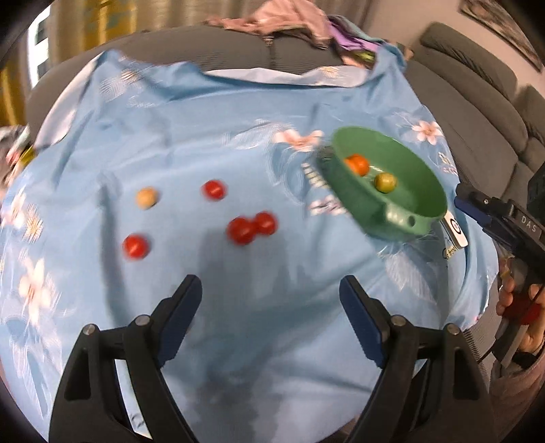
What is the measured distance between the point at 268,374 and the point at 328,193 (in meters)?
0.213

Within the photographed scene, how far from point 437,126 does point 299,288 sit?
2.396 feet

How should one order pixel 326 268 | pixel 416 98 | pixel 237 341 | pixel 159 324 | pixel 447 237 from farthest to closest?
pixel 416 98 → pixel 447 237 → pixel 326 268 → pixel 237 341 → pixel 159 324

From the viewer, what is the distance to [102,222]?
0.590 ft

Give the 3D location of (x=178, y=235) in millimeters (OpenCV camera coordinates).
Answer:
(-109, 15, 224)

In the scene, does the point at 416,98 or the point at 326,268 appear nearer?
the point at 326,268

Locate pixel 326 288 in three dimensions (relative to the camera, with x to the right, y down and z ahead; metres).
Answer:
(0.055, 0.068, 0.203)

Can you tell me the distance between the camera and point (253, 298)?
7.80 inches

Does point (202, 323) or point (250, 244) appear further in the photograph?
point (250, 244)

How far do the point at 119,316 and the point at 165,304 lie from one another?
125 millimetres

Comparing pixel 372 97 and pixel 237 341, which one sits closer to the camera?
pixel 237 341

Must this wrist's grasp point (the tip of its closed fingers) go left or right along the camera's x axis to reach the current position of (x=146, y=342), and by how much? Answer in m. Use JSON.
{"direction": "left", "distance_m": 0.046}

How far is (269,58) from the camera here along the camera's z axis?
0.484m

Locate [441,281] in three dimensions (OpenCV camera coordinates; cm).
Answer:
(25.3, 8.8, 23.0)

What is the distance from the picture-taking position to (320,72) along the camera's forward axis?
1.646ft

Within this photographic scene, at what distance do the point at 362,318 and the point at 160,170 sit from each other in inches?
11.66

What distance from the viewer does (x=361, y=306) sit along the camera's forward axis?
3.19 inches

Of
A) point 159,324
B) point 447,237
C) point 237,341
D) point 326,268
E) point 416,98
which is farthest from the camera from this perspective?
point 416,98

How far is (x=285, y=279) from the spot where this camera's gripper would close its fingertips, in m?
0.089

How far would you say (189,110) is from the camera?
1.271 feet

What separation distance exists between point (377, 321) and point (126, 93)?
599 millimetres

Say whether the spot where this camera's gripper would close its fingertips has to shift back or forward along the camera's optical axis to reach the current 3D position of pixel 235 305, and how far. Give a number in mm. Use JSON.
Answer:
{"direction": "forward", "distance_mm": 60}

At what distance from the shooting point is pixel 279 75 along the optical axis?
48.5 centimetres

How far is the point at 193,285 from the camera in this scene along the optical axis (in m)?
0.098

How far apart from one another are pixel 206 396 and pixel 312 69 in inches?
30.43

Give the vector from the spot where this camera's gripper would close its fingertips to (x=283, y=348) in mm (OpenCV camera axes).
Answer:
(9, 75, 28)

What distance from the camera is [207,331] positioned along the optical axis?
169 mm
